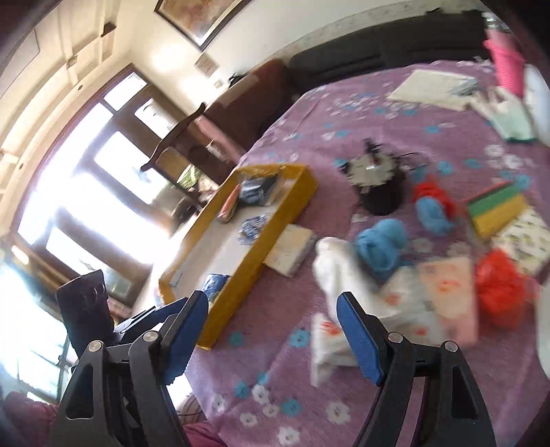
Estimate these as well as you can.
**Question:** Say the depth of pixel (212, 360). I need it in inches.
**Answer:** 9.8 in

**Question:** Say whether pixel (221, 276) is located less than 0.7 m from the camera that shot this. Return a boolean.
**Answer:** true

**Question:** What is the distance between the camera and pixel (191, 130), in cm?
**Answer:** 88.8 cm

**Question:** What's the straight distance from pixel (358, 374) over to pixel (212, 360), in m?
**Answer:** 0.197 m

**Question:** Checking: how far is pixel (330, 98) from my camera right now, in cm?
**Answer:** 50.1 cm

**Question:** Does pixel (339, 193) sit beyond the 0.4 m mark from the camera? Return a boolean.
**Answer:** false

